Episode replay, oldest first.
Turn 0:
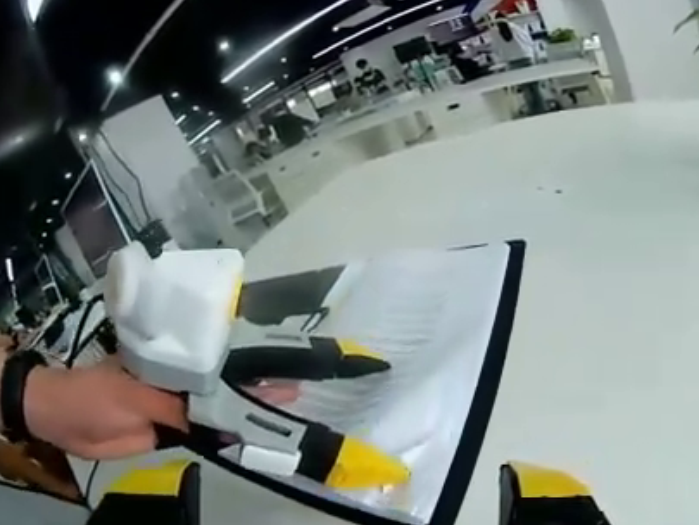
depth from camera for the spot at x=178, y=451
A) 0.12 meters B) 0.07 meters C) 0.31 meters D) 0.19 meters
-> C
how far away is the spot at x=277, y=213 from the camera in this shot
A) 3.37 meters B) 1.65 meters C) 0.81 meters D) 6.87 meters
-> A
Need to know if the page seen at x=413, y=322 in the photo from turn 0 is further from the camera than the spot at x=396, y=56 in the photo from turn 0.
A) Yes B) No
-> B
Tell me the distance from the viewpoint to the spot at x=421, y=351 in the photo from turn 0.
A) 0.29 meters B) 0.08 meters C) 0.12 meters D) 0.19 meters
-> A
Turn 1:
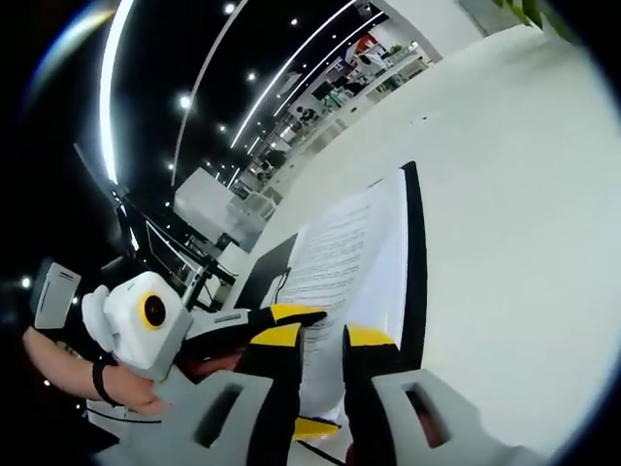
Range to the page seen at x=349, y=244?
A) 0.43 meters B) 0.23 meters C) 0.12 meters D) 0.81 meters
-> B
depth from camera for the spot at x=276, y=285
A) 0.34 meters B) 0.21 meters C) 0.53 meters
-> A
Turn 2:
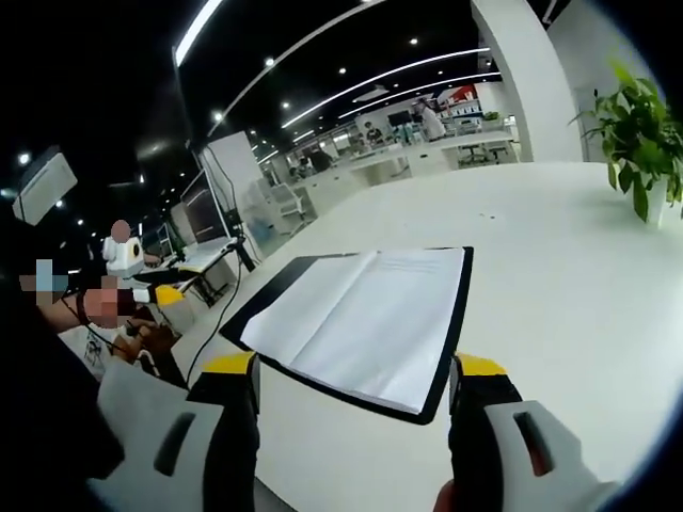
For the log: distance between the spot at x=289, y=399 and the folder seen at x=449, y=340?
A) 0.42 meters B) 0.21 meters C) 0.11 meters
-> B
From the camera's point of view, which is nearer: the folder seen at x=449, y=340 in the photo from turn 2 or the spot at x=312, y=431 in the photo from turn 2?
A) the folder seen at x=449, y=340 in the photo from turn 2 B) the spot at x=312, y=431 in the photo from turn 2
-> B
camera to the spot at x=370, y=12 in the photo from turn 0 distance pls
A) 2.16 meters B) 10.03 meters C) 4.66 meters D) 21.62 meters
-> C
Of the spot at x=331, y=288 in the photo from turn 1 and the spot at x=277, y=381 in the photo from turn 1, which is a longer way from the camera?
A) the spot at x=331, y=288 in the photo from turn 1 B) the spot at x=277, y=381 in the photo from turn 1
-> A
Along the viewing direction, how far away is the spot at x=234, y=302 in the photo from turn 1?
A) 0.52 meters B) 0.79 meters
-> A
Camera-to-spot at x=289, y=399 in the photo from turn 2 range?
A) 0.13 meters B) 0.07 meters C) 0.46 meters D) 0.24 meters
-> D
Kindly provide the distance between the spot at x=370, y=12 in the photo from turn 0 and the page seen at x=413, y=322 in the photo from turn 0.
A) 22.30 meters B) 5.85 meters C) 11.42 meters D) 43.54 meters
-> B
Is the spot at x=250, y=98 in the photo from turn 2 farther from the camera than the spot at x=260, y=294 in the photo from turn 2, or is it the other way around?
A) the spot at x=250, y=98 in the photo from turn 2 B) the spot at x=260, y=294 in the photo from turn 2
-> A
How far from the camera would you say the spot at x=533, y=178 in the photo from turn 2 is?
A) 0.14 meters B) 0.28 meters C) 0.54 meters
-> C
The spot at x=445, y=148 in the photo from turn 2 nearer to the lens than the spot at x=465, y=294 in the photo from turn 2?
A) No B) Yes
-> A
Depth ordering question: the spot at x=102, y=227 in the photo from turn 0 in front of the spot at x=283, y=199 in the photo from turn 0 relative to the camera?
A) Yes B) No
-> A
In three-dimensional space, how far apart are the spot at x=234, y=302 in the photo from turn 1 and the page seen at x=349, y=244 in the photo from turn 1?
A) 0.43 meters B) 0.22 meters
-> A
